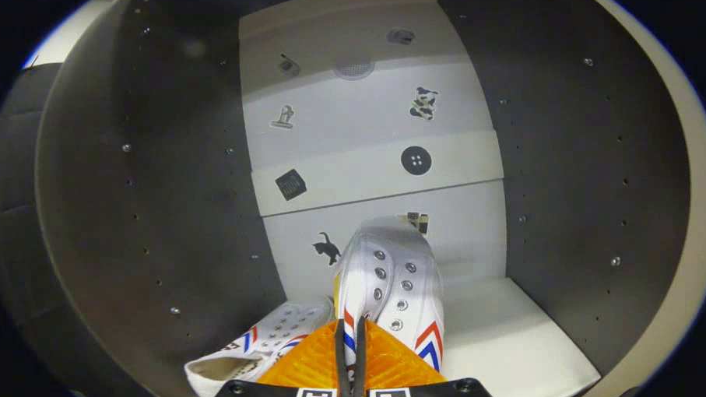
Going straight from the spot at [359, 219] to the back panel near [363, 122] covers 15 cm.
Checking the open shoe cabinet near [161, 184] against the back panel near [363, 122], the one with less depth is the open shoe cabinet.
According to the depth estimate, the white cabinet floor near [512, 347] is 16 cm from the camera.
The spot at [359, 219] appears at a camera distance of 33 cm.
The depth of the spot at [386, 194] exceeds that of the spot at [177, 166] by 13 cm.
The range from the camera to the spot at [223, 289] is 22 cm.
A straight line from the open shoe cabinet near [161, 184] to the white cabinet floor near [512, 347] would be 36 cm long.
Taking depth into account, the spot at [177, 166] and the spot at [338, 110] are 22 cm apart.
